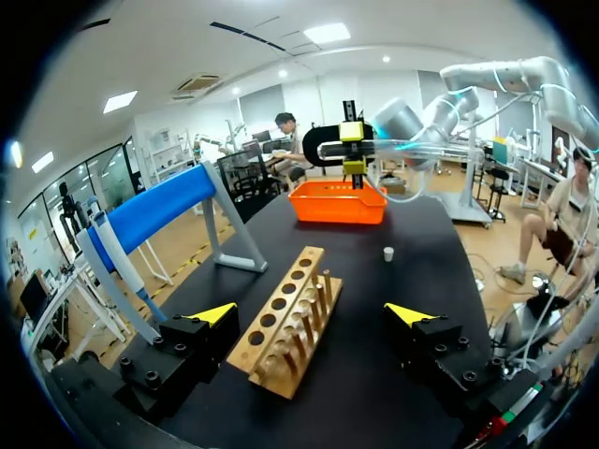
Q: Compared with the spot at pixel [165, 175], is the spot at pixel [356, 216] farther from the camera?
A: no
Q: What distance separates the spot at pixel [260, 105] from the spot at pixel [295, 221] (m)? Just the number.
A: 6.00
Q: Can you tell if the spot at pixel [260, 105] is closer to the camera than the spot at pixel [295, 357]?
A: no
Q: How far from the spot at pixel [318, 84] is the spot at pixel [165, 175] (m)? Just the number.
A: 4.42
Q: distance from camera to the spot at pixel [162, 132] (m)? Just the number.
A: 3.11
Q: Compare the depth of the spot at pixel [318, 84] and the spot at pixel [295, 221]. Which is farther?
A: spot at pixel [318, 84]
